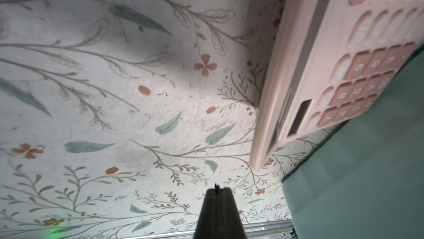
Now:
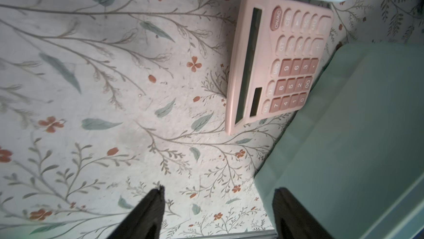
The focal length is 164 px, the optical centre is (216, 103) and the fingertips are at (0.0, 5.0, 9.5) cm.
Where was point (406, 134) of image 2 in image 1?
out of view
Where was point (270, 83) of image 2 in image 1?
[327, 91]
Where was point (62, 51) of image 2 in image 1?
[0, 65]
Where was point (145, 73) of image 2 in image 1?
[133, 84]
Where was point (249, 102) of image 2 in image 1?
[290, 119]
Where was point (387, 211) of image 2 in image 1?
out of view
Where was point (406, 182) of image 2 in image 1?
out of view
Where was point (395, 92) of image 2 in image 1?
out of view
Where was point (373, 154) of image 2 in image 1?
out of view
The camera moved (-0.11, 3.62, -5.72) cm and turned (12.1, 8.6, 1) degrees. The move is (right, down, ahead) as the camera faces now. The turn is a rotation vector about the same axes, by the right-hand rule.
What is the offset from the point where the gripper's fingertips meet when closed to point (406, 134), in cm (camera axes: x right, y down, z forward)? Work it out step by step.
Match in image 1: out of view, so can't triangulate
Estimated depth: about 14.0 cm
Right of the camera = (x - centre x) * depth / focal length = (406 - 216) * 14.0 / 164 = 16.2 cm
Down from the camera = (y - centre y) * depth / focal length = (134 - 103) * 14.0 / 164 = 2.6 cm
From the fingertips = (right, down, depth) - fingertips = (16.2, 2.6, 14.0) - (0.0, 5.0, 9.5) = (16.2, -2.4, 4.5) cm
Between the fingers? no
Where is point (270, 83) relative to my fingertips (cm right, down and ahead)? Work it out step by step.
Match in image 1: (327, 91)
Lens distortion: small
With the camera's turn undone = (327, 91) rotated by (-12.1, -8.6, -1) degrees = (295, 124)
Disparity in y = 124 - 83 = 41 px
Pixels from centre = 124 - 103 = 21 px
Depth = (focal length * move down - pixels from centre * move ahead) / disparity = (164 * 3.62 - 21 * (-5.72)) / 41 = (593.68 - (-120.12)) / 41 = 713.8 / 41 = 17.4 cm
Right of the camera = (x - centre x) * depth / focal length = (270 - 216) * 17.4 / 164 = 5.7 cm
Down from the camera = (y - centre y) * depth / focal length = (83 - 103) * 17.4 / 164 = -2.1 cm
From the fingertips = (right, down, depth) - fingertips = (5.7, -2.1, 17.4) - (0.0, 5.0, 9.5) = (5.7, -7.1, 7.9) cm
Between the fingers? no
